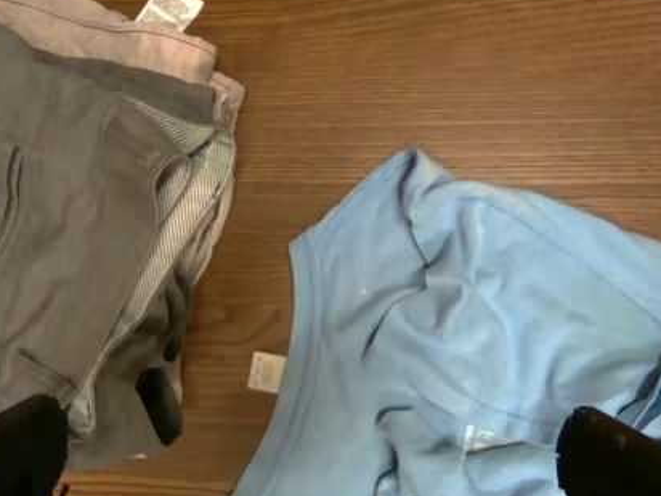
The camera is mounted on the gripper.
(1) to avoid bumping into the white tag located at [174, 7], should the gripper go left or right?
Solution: right
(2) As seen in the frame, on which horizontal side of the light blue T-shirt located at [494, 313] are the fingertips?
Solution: left
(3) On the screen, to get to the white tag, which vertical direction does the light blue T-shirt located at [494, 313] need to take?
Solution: up
